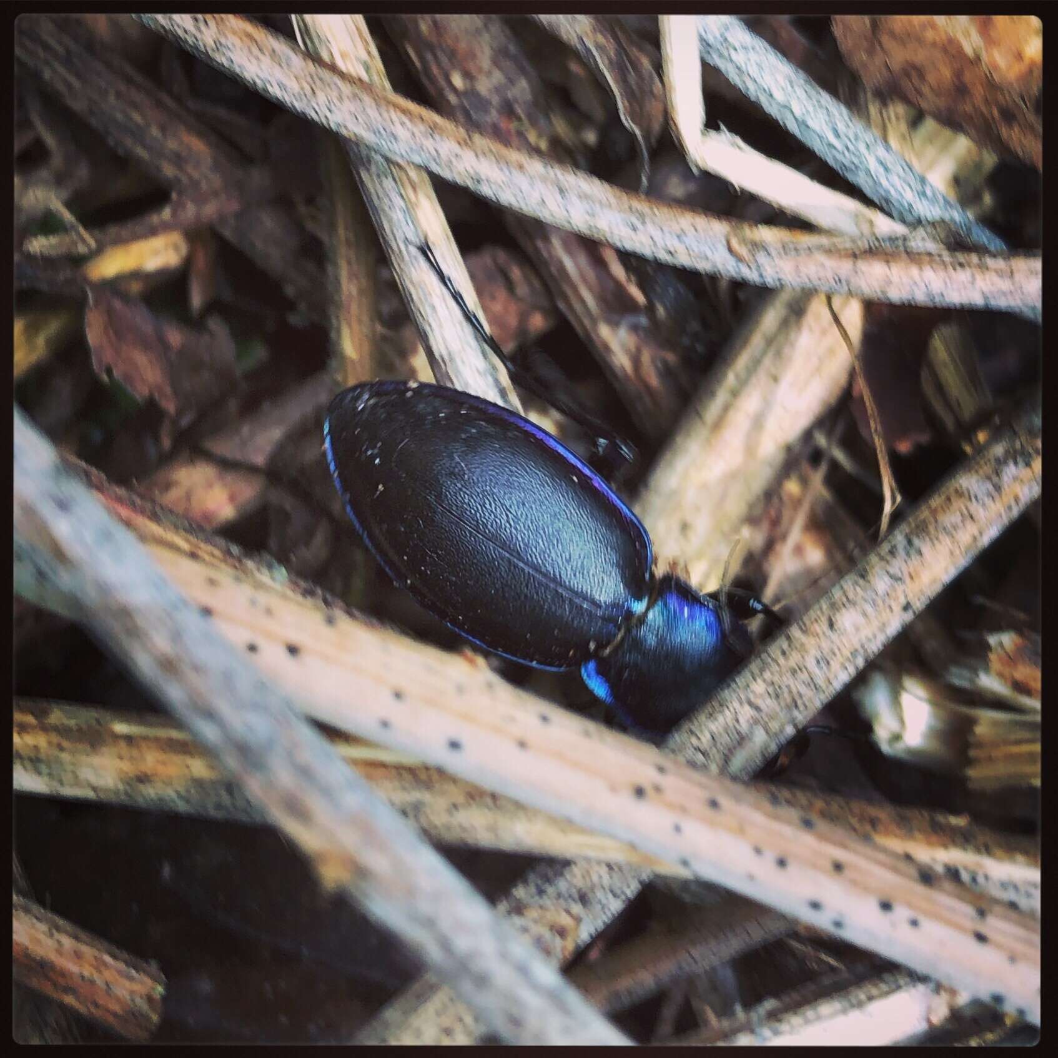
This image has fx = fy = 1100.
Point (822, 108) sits 53 mm from the camera.
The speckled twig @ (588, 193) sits 52 mm from the camera.
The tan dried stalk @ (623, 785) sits 45 mm from the camera.
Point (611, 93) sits 54 mm from the camera.
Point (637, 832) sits 45 mm from the camera.
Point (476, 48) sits 53 mm from the camera.
